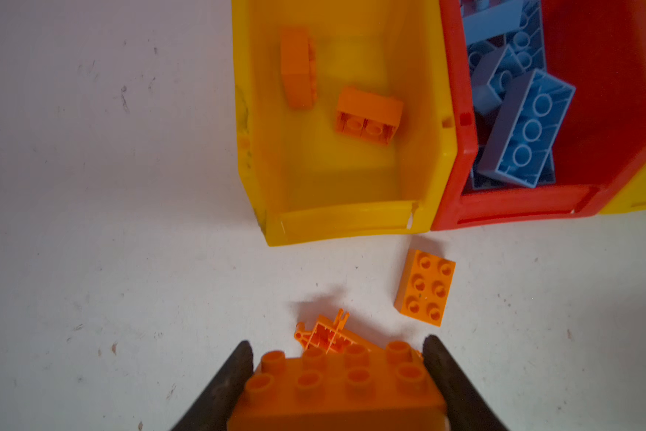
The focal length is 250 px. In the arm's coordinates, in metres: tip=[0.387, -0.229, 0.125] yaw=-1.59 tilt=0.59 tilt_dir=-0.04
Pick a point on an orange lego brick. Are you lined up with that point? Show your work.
Orange lego brick: pixel (338, 394)
Where the gripper would land: (324, 360)
Gap right in the picture ≈ 0.003 m
Gap up in the picture ≈ -0.002 m
Picture right, in the arm's axes = (cos(yaw), sin(yaw)) = (cos(-1.59), sin(-1.59)) = (-0.019, -1.000)
Picture up, in the arm's axes = (-sin(yaw), cos(yaw)) = (1.000, -0.019)
Move = gap right * picture right + gap up * picture up = 0.003 * (-0.019, -1.000) + (-0.002) * (1.000, -0.019) = (-0.002, -0.003) m
Goal = tip + move = (0.387, -0.229) + (-0.002, -0.003) = (0.385, -0.232) m
Distance to move = sqrt((-0.002)^2 + (-0.003)^2) = 0.004 m
Lined up (within 0.02 m)? 0.004 < 0.02, so yes
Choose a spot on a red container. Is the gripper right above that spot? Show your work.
Red container: pixel (507, 206)
Where the gripper would land: (324, 360)
Gap right in the picture ≈ 0.128 m
Gap up in the picture ≈ 0.065 m
Picture right, in the arm's axes = (cos(yaw), sin(yaw)) = (cos(-1.59), sin(-1.59)) = (-0.019, -1.000)
Picture up, in the arm's axes = (-sin(yaw), cos(yaw)) = (1.000, -0.019)
Move = gap right * picture right + gap up * picture up = 0.128 * (-0.019, -1.000) + 0.065 * (1.000, -0.019) = (0.063, -0.129) m
Goal = tip + move = (0.387, -0.229) + (0.063, -0.129) = (0.450, -0.358) m
Distance to move = sqrt(0.063^2 + (-0.129)^2) = 0.144 m
Lined up (within 0.02 m)? 0.144 >= 0.02, so no
